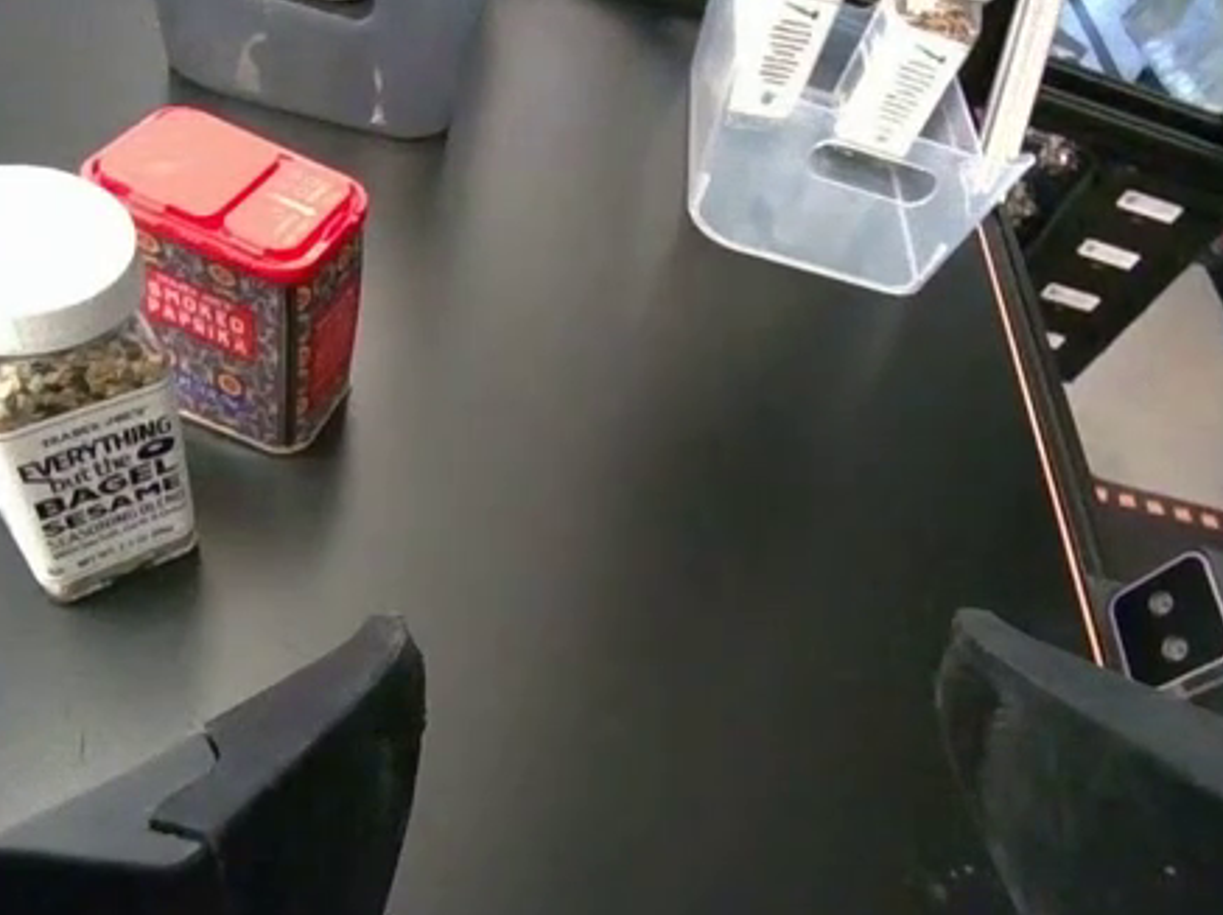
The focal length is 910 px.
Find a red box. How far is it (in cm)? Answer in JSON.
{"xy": [239, 272], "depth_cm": 23.7}
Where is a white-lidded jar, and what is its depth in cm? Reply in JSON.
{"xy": [43, 373], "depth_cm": 18.6}
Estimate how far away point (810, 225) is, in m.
0.412
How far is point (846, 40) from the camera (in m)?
0.514
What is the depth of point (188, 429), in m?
0.291
